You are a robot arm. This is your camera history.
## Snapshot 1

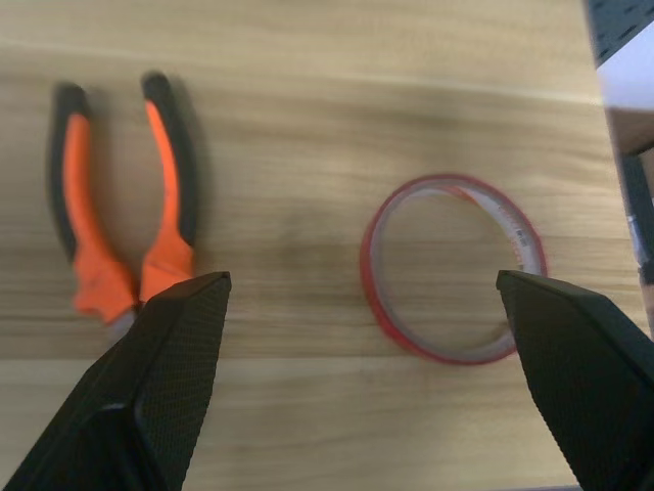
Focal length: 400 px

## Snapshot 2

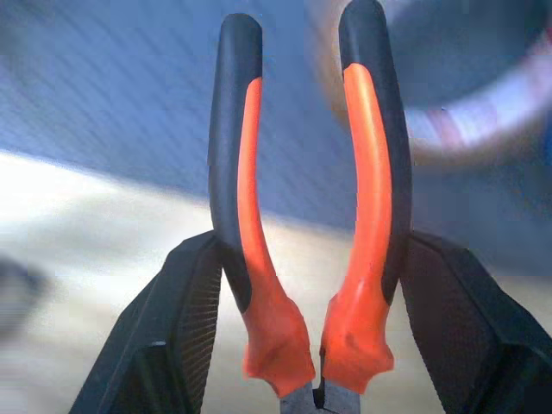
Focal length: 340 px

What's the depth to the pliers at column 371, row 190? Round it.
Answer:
3 inches
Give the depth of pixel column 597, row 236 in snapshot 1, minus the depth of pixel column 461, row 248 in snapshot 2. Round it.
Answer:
4 inches
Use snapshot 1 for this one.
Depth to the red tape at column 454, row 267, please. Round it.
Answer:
7 inches
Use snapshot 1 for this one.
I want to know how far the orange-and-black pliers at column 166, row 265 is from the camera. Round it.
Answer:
5 inches
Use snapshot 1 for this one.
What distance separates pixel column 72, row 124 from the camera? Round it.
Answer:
6 inches
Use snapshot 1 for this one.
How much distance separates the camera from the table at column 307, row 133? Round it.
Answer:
7 inches
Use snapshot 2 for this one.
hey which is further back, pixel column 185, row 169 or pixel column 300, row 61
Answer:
pixel column 185, row 169
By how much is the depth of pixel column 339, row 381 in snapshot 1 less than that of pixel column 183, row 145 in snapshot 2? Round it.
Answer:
4 inches
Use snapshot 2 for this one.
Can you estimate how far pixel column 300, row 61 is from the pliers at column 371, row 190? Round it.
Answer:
5 inches
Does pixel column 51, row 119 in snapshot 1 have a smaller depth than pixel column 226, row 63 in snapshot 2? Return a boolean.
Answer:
false
